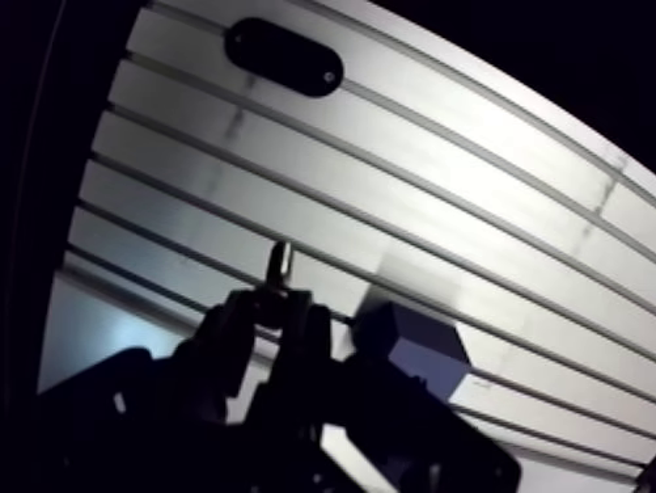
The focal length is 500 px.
| point (479, 391) ↔ the block at (409, 344) distance | 15.5 centimeters |
| point (462, 154)–point (181, 114) distance | 25.0 centimeters |
| depth to the block at (409, 344) | 41.1 centimeters |
| distance between point (233, 199) and point (194, 159) | 5.1 centimeters |
| estimated depth of point (364, 28) | 40.1 centimeters |
| foreground pick, point (479, 391) vs point (194, 159) | Point (194, 159) |
| camera depth of point (233, 199) | 44.2 centimeters |
| depth at point (469, 98) | 41.1 centimeters |
